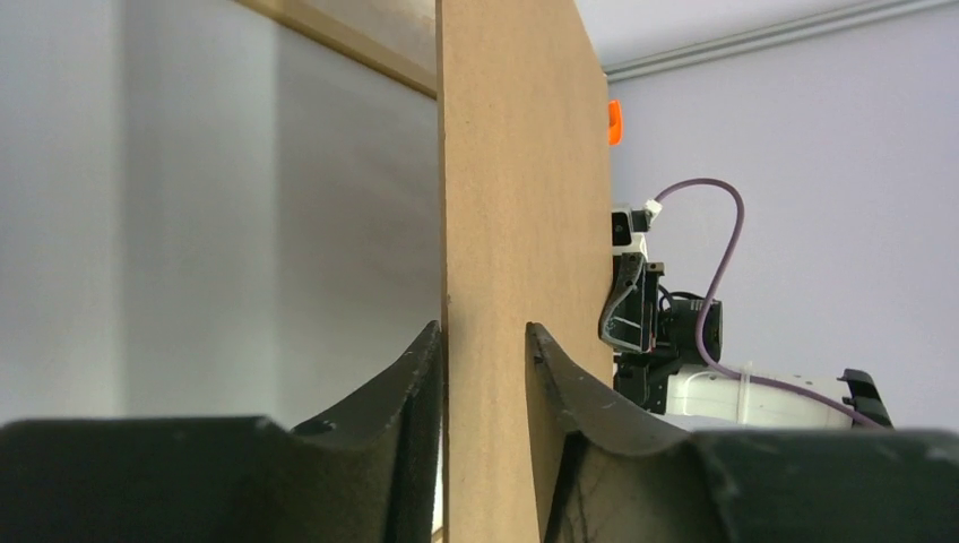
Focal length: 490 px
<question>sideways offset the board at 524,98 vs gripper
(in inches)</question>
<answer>0.6 to the right</answer>
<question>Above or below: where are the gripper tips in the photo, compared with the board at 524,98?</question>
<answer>below</answer>
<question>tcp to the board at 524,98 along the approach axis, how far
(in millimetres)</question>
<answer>118</answer>
